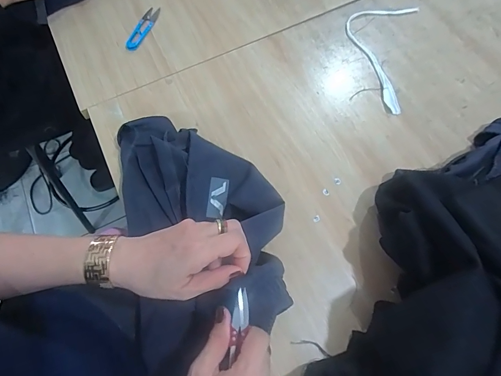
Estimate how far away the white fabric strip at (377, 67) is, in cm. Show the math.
Edges: (412, 7), (393, 115)
Physical size: about 20.3 cm
Size in the image = sqrt((412 - 393)^2 + (115 - 7)^2) = 110 px
Focal length: about 340 px
Depth = focal length * physical size / size in the image = 340 * 20.3 / 110 = 62.7 cm
